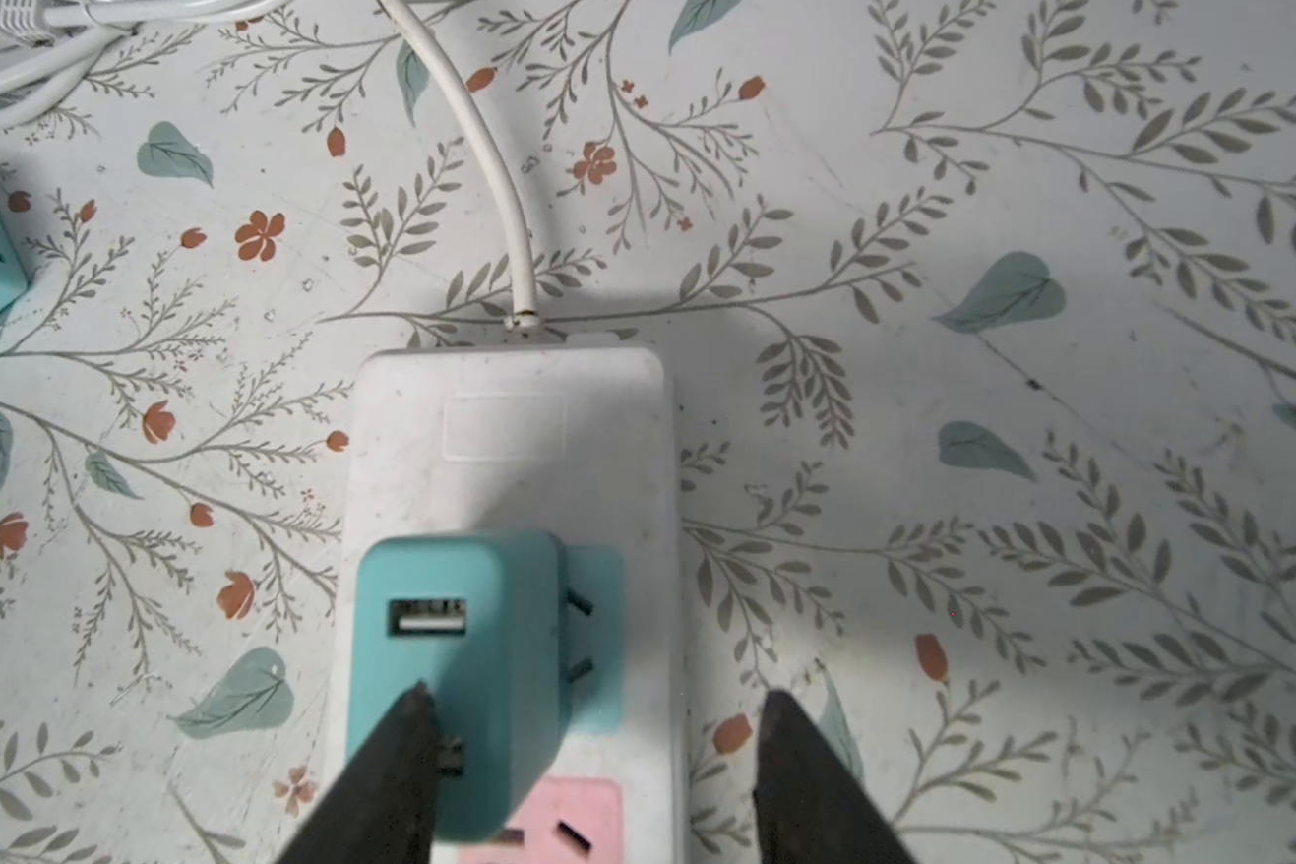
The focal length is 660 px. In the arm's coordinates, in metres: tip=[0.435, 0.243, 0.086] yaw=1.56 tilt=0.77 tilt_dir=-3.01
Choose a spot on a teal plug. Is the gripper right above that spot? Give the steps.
Teal plug: at (455, 672)
Where the gripper would land: (621, 674)
Offset right in the picture ≈ -0.020 m
Offset up in the picture ≈ 0.006 m
Picture right, in the arm's axes = (cos(yaw), sin(yaw)) = (cos(1.56), sin(1.56)) = (0.011, 1.000)
Picture up, in the arm's axes = (-sin(yaw), cos(yaw)) = (-1.000, 0.011)
Move = offset right · picture right + offset up · picture up = -0.020 · (0.011, 1.000) + 0.006 · (-1.000, 0.011) = (-0.006, -0.020) m
Target = tip + move = (0.435, 0.243) + (-0.006, -0.020) = (0.429, 0.223) m
Length of the move = √((-0.006)² + (-0.020)²) = 0.021 m
Lined up (within 0.02 m)? 0.021 ≥ 0.02, so no
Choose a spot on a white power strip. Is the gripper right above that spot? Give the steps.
White power strip: at (507, 439)
Where the gripper would land: (621, 674)
Offset right in the picture ≈ -0.025 m
Offset up in the picture ≈ 0.046 m
Picture right, in the arm's axes = (cos(yaw), sin(yaw)) = (cos(1.56), sin(1.56)) = (0.011, 1.000)
Picture up, in the arm's axes = (-sin(yaw), cos(yaw)) = (-1.000, 0.011)
Move = offset right · picture right + offset up · picture up = -0.025 · (0.011, 1.000) + 0.046 · (-1.000, 0.011) = (-0.046, -0.024) m
Target = tip + move = (0.435, 0.243) + (-0.046, -0.024) = (0.389, 0.219) m
Length of the move = √((-0.046)² + (-0.024)²) = 0.052 m
Lined up (within 0.02 m)? 0.052 ≥ 0.02, so no
